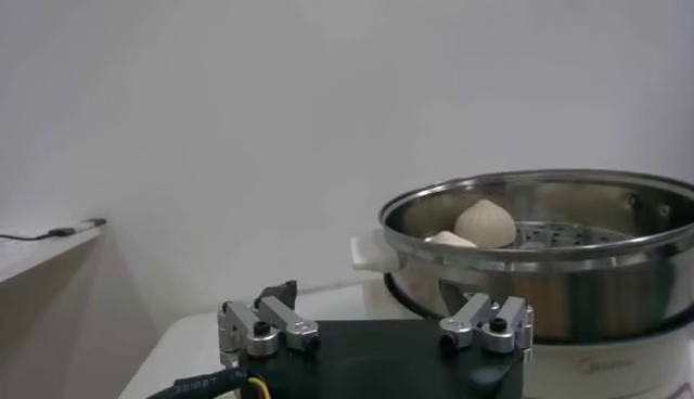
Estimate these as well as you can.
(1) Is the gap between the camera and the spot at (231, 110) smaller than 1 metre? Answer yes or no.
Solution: Yes.
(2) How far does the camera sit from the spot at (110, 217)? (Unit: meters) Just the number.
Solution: 0.654
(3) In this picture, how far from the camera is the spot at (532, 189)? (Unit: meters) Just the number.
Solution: 0.474
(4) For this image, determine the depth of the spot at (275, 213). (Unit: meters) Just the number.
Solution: 0.686
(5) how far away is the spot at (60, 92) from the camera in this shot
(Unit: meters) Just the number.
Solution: 0.600
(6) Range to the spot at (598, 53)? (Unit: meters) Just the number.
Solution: 0.680
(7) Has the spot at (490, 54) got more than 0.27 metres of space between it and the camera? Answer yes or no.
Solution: Yes.
